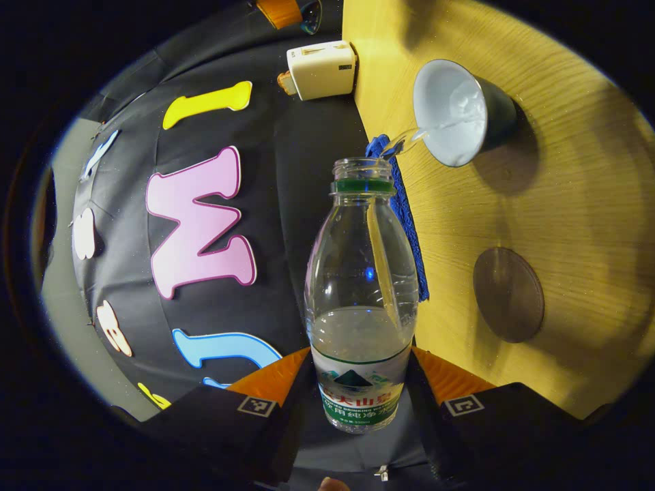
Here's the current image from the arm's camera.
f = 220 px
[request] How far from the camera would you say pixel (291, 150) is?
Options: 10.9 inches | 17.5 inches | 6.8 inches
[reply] 17.5 inches
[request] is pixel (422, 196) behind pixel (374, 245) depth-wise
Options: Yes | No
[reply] Yes
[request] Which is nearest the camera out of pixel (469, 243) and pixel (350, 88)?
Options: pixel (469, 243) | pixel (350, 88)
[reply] pixel (469, 243)
